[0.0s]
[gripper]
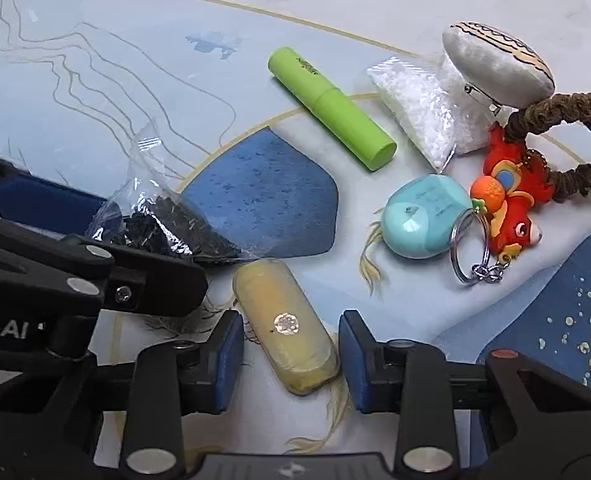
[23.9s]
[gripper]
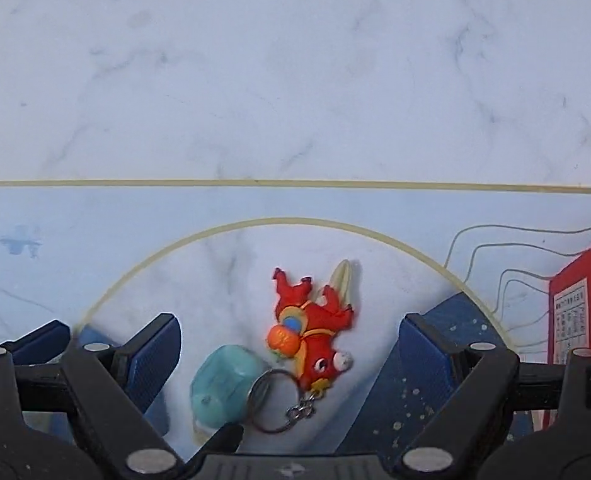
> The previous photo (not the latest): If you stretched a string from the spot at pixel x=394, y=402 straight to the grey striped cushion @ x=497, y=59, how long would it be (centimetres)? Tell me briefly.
About 13.5 cm apart.
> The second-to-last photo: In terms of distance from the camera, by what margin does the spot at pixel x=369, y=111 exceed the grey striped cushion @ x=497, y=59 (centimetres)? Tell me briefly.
About 6.9 cm further away.
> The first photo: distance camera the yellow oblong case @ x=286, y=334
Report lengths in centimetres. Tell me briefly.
16.4 cm or so.
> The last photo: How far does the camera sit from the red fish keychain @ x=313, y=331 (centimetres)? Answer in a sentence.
I'd say 20.7 cm.
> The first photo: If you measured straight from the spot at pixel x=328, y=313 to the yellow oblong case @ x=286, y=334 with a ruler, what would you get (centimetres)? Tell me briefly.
About 2.6 cm, straight-line.
